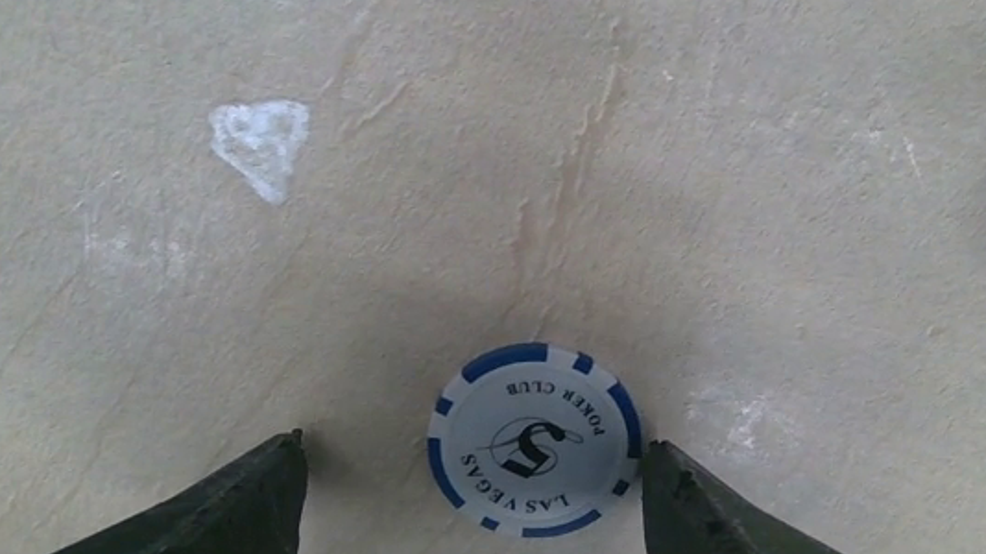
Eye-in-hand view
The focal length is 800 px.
left or right of the jaws: the blue-and-white poker chip Right.
